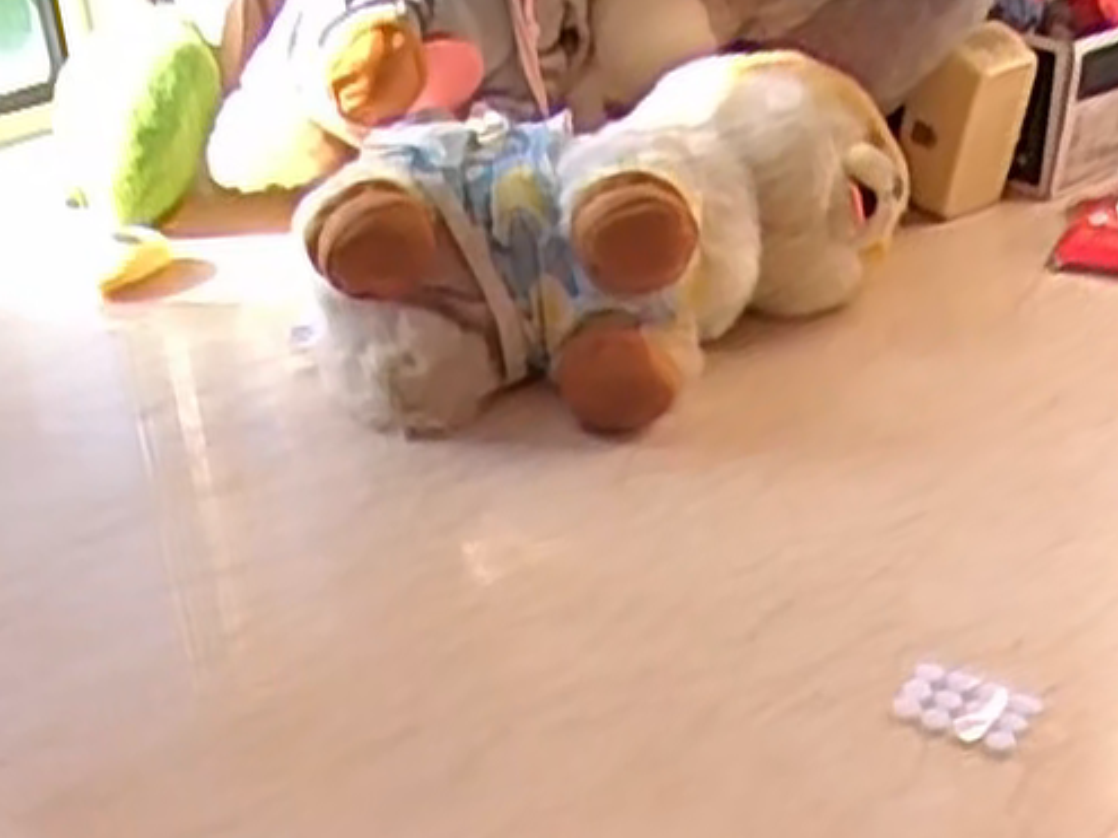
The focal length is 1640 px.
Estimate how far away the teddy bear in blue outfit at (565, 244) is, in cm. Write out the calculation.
Endpoints: (320, 323), (911, 185)
Physical size ≈ 29.6 cm
Size in the image = √((911 - 320)² + (323 - 185)²) = 607 px
Depth = focal length × physical size / size in the image = 1640 × 29.6 / 607 = 80.0 cm
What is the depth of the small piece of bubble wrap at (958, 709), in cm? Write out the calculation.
Endpoints: (901, 685), (1029, 728)
Physical size ≈ 4.8 cm
Size in the image = √((1029 - 901)² + (728 - 685)²) = 135 px
Depth = focal length × physical size / size in the image = 1640 × 4.8 / 135 = 58.3 cm
